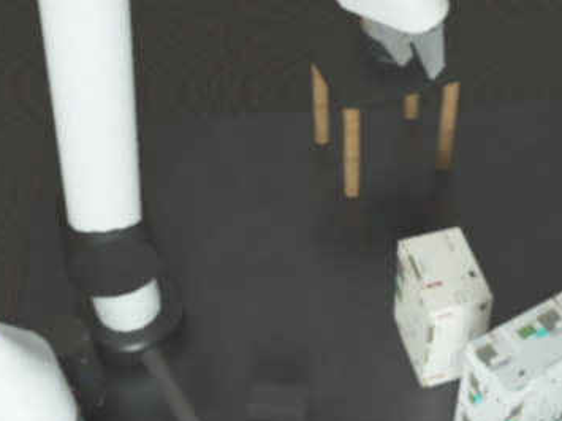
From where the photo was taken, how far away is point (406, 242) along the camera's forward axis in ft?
3.289

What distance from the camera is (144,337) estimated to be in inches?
42.30

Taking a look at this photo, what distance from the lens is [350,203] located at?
1.235 meters

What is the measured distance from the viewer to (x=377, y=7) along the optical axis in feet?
2.799

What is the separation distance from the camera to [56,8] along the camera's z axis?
783 mm

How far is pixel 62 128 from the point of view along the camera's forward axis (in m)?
0.879

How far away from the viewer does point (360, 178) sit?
126.3cm

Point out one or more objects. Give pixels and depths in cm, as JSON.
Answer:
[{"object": "jar", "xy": [75, 360], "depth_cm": 98.8}]
